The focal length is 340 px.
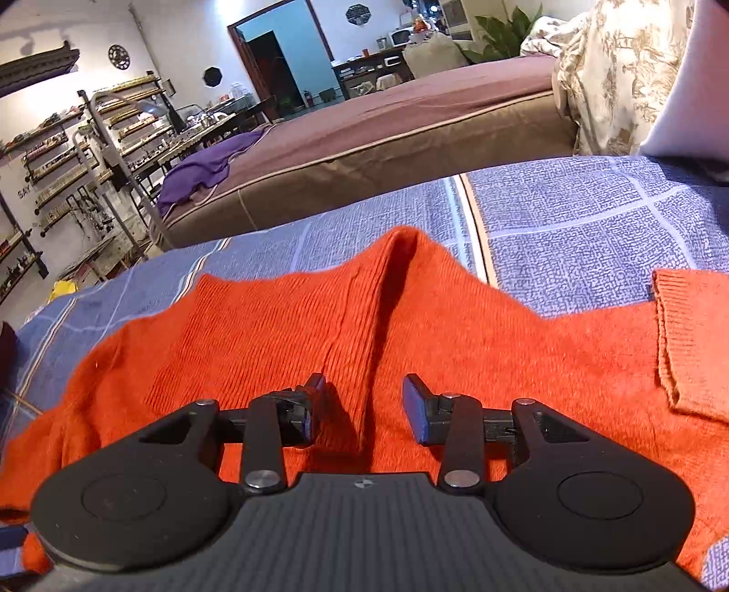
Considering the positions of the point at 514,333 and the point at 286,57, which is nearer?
the point at 514,333

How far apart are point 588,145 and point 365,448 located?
79.7 cm

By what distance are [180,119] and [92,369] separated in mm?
4782

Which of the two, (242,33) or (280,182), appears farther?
(242,33)

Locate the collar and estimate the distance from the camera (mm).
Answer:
[365, 310], 181 mm

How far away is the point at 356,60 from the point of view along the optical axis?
3.606 metres

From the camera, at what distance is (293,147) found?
734mm

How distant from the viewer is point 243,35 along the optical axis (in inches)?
136.85

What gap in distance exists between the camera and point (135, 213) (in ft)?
9.792

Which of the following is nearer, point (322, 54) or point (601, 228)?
point (601, 228)

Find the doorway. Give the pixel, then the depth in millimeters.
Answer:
[278, 64], 3838 millimeters

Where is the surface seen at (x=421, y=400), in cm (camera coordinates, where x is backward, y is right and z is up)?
(-9.9, 1.7, -3.0)

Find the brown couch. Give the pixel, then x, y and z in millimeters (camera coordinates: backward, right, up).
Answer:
[387,137], at (-663, 45, 343)

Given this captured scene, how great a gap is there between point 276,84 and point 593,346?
5.146 m

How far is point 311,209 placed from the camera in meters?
0.733

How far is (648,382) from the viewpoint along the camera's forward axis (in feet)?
0.356

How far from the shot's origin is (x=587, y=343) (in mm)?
139

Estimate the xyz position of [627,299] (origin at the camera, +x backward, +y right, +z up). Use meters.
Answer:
(-0.154, 0.150, 0.000)

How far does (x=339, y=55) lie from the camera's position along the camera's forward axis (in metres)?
3.756

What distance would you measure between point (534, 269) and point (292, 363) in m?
0.160
